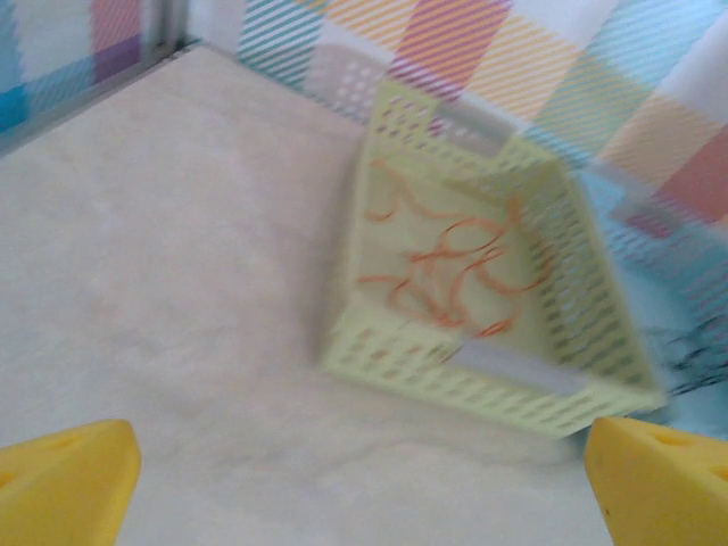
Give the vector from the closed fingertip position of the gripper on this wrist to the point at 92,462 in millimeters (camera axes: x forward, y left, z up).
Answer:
(-13, 48, 1)

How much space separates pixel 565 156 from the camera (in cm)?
52.8

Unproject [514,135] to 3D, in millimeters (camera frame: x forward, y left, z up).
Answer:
(444, -157, 138)

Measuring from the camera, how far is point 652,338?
17.66 inches

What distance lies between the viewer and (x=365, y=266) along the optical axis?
360mm

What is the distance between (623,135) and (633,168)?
0.147 ft

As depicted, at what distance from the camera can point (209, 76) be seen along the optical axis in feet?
1.528

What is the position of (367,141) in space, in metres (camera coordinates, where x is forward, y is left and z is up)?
(0.350, -0.008, 0.104)

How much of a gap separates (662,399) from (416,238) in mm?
223

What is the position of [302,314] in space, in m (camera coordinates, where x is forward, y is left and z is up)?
(0.311, 0.039, -0.028)

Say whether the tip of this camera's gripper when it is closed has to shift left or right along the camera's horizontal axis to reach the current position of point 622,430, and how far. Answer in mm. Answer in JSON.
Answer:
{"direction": "right", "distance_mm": 49}

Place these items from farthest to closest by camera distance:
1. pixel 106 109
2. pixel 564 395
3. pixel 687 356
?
pixel 687 356
pixel 106 109
pixel 564 395

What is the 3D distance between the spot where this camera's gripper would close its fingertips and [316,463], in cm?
17.3

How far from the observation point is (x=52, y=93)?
0.399 m

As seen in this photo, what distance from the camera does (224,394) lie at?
25.5 cm

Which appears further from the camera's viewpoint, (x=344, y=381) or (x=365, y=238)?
(x=365, y=238)

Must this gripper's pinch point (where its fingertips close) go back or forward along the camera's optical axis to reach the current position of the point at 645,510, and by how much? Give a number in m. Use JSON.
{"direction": "back", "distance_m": 0.017}

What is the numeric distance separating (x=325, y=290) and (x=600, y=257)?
0.719 ft

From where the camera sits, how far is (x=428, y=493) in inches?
10.29

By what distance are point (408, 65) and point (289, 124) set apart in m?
0.156

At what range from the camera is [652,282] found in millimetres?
520

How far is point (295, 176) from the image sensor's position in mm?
408

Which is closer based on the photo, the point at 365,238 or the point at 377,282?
the point at 377,282

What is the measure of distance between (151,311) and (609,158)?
512 mm

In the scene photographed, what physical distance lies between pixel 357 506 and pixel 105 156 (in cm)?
30.6

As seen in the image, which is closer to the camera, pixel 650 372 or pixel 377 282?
pixel 650 372

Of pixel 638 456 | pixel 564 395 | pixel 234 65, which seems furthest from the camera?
pixel 234 65
